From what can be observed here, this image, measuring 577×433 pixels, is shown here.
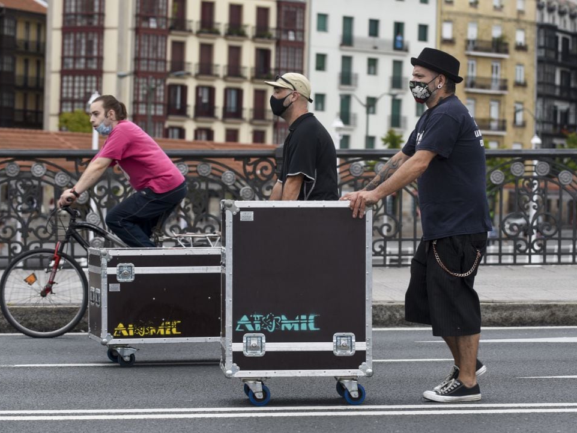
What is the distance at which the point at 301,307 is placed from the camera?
22.8 feet

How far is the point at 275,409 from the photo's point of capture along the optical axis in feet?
22.6

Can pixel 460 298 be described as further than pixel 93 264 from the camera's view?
No

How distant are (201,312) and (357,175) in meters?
6.21

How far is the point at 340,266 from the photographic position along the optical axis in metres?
6.95

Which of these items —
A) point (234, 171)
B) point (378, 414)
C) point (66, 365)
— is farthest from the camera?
point (234, 171)

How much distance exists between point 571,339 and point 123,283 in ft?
12.7

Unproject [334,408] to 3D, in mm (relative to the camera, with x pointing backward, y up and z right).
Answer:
(-6948, -1058, 252)

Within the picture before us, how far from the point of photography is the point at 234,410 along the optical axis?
22.4 ft

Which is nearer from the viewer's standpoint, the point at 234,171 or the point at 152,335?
the point at 152,335

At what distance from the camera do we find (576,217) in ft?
49.9

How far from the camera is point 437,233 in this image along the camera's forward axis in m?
7.15

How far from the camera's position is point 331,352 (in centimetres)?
696

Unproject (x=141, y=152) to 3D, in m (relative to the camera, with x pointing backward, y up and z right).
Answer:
(-9.65, 0.49, -1.13)

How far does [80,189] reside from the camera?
9.55m

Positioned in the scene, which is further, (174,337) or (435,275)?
(174,337)

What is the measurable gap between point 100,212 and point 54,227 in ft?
10.9

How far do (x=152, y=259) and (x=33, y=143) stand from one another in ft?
65.2

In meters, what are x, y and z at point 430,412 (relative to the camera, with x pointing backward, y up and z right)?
(-6.82, -1.06, 0.77)

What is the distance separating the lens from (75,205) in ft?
50.2

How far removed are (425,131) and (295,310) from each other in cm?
125

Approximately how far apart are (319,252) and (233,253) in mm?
478

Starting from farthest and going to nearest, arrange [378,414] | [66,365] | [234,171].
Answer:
[234,171], [66,365], [378,414]
